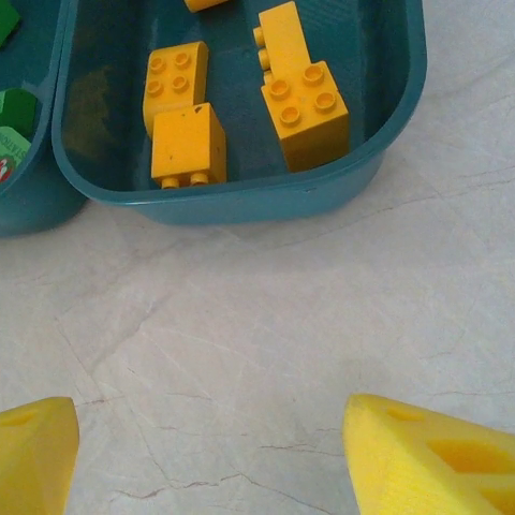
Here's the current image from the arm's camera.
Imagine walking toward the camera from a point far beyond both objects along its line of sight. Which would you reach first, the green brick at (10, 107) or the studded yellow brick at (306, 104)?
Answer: the green brick
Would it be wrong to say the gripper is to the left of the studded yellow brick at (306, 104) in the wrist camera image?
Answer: no
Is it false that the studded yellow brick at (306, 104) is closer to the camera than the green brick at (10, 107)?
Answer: no
